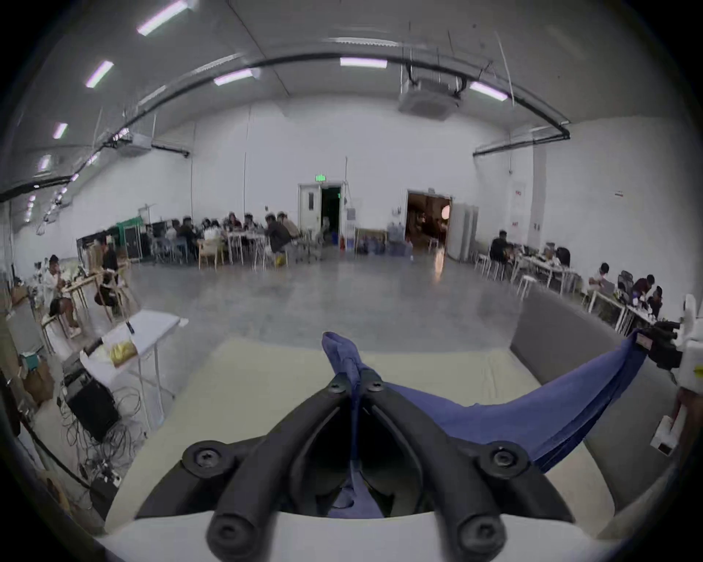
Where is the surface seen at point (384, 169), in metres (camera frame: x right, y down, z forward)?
(1.039, -3.579, 5.981)

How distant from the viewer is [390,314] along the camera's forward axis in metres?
2.88

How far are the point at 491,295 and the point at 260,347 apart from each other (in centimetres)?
426.7

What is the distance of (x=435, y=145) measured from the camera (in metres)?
5.63

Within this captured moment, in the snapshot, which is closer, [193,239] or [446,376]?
[446,376]

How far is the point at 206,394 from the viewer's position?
2.535 ft

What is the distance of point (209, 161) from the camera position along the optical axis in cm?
556.7

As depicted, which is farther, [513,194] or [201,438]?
[513,194]

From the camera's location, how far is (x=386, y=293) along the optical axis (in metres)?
3.58

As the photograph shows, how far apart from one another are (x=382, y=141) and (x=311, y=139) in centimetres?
225.2

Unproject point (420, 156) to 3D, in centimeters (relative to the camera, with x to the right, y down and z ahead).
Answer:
(223.7, -411.3, 578.4)

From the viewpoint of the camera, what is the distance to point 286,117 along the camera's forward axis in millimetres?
5221

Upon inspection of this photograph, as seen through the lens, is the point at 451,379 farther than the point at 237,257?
No

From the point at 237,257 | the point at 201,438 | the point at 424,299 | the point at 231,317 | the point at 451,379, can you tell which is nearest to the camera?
the point at 201,438

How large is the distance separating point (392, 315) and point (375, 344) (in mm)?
745

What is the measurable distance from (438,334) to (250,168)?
7.18m

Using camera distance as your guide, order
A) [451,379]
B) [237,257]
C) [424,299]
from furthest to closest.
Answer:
[237,257] > [424,299] > [451,379]

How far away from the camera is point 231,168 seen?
18.848ft

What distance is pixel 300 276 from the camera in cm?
415.5

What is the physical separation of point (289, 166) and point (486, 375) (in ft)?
23.22

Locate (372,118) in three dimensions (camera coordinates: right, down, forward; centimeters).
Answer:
(64.6, -522.6, 533.2)

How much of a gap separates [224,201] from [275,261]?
3.96 meters

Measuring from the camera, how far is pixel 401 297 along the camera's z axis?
11.388 ft
